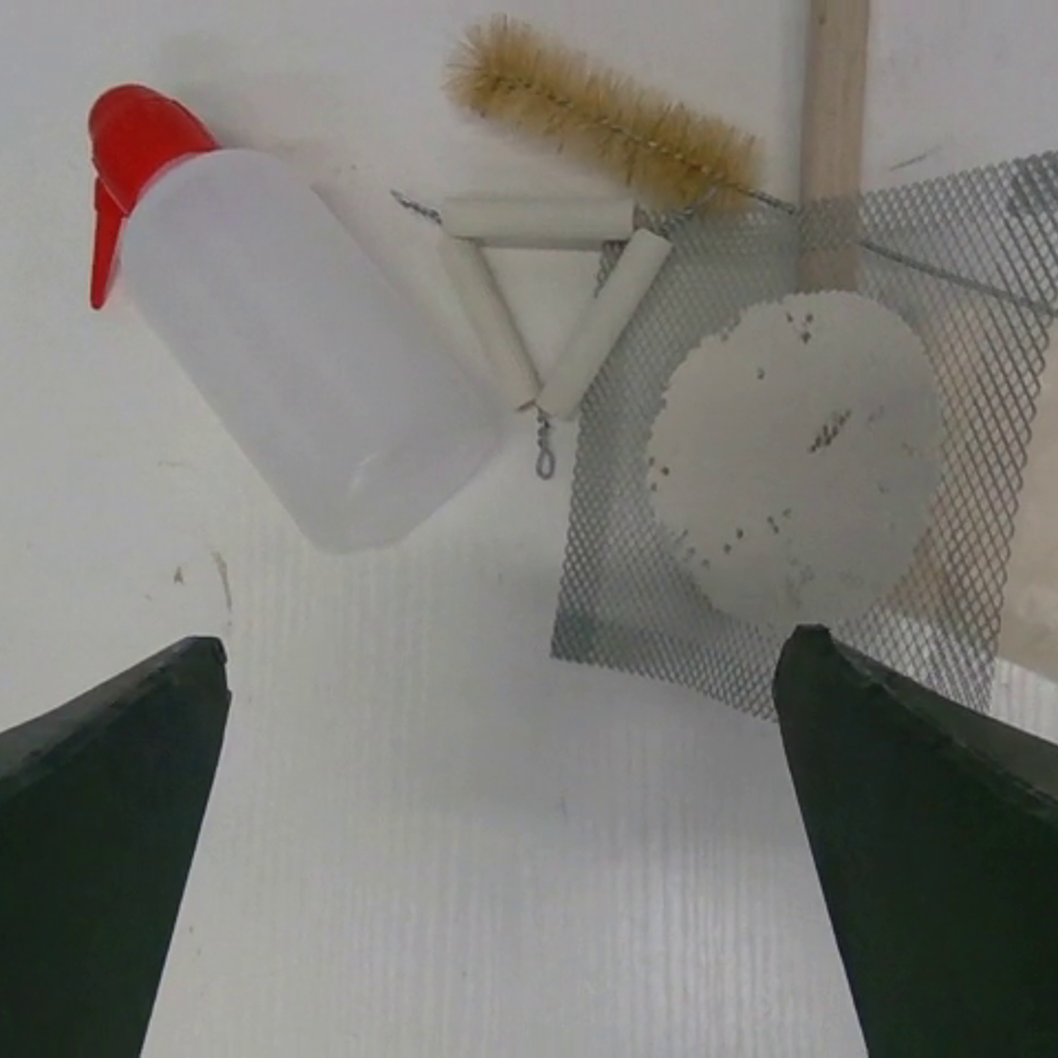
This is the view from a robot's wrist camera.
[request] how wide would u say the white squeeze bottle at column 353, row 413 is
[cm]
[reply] 5.6 cm
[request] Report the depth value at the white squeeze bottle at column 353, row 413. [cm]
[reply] 23.4 cm
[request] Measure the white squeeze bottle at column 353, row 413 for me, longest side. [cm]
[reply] 14.8 cm
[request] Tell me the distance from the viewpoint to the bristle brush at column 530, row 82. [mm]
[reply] 260 mm
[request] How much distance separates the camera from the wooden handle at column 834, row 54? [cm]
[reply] 23.1 cm
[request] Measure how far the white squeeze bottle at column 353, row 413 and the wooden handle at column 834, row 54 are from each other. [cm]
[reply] 14.7 cm
